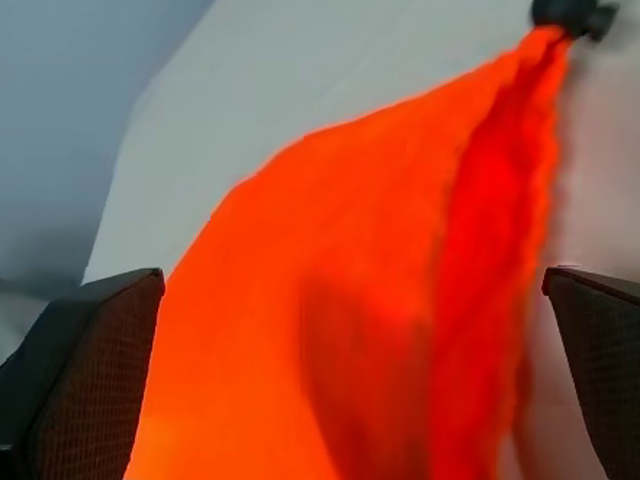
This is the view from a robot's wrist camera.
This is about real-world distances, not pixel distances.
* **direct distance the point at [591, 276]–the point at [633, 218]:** 5 centimeters
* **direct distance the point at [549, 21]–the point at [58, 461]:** 17 centimeters
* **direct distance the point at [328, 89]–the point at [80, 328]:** 26 centimeters
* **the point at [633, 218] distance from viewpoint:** 13 centimeters
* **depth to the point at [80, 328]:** 7 centimeters
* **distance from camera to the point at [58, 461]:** 6 centimeters
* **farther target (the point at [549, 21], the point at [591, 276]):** The point at [549, 21]
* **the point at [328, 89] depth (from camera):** 31 centimeters
